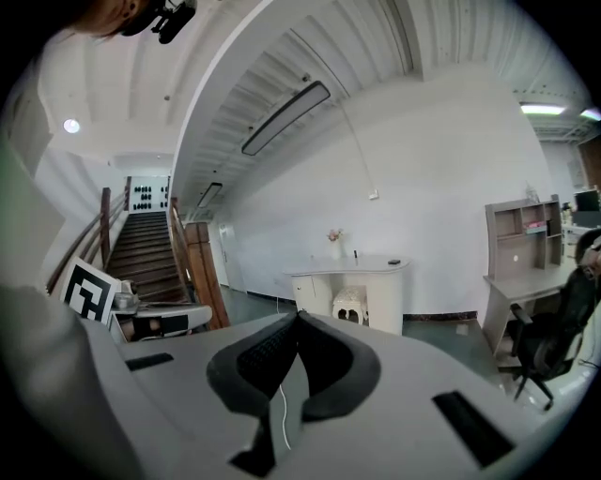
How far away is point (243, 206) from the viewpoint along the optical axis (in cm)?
272.0

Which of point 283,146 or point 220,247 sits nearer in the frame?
point 283,146

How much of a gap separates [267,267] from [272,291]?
43.7cm

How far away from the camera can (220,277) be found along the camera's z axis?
4.173 m

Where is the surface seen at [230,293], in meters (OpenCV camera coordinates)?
(-1.814, 1.372, 3.338)

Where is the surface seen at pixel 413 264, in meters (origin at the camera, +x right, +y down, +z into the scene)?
(1.047, 0.219, 1.098)

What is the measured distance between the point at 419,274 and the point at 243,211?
295.3 centimetres

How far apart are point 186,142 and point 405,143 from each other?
2246 mm

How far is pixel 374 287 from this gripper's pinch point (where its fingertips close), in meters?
1.045

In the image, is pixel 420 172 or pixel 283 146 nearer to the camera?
pixel 420 172

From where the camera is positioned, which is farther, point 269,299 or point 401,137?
point 269,299

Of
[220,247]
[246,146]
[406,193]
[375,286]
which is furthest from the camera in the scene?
[220,247]

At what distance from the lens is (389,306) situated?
89.2 centimetres

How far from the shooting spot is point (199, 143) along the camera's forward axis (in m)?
1.235

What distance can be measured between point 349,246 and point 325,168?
94.6cm

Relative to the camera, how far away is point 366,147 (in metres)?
1.217

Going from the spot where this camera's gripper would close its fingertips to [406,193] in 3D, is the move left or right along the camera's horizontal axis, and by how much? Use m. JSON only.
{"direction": "right", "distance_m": 0.962}

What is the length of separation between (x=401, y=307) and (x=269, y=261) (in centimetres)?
200.4

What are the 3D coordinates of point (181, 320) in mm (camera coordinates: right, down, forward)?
(-144, 96, 129)

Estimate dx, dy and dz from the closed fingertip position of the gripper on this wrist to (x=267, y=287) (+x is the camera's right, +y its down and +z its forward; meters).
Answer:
(-0.613, 0.810, 2.426)

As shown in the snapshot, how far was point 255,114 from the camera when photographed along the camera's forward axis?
4.276 ft

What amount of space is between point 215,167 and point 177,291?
2.033 metres

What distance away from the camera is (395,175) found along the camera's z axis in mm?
1103

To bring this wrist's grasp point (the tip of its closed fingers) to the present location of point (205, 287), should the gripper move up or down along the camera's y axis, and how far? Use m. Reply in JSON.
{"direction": "down", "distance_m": 0.272}

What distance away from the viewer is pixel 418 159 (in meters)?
0.945

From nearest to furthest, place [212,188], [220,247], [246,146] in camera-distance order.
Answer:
[246,146] < [212,188] < [220,247]

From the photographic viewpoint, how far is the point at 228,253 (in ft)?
11.351
